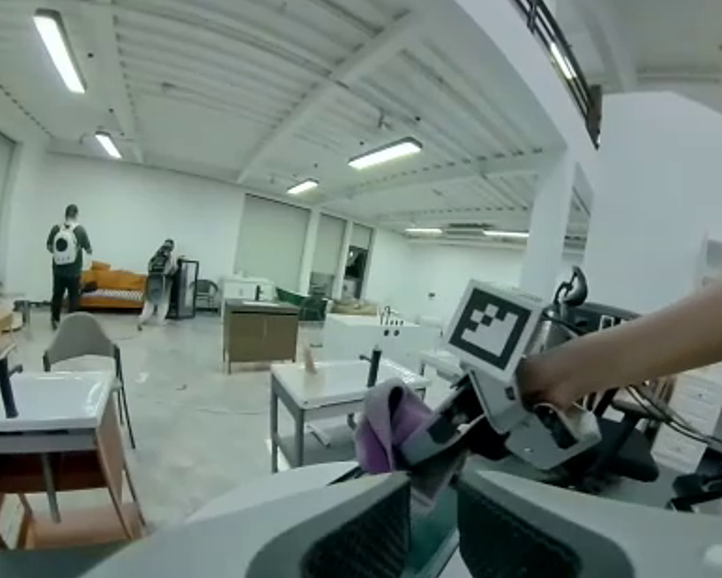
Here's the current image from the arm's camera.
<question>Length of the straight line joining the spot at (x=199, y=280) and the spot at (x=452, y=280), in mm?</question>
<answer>Going straight from the spot at (x=199, y=280) to the spot at (x=452, y=280) covers 4652 mm.</answer>
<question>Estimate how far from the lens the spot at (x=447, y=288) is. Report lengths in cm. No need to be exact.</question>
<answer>The z-distance from the camera to the spot at (x=447, y=288) is 503 cm.</answer>
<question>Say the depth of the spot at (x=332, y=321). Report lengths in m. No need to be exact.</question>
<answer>The spot at (x=332, y=321) has a depth from the camera of 4.19 m.</answer>
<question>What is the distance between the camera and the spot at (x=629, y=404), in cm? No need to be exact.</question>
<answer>The spot at (x=629, y=404) appears at a camera distance of 68 cm.</answer>
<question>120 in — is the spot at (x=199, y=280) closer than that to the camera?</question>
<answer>No.</answer>
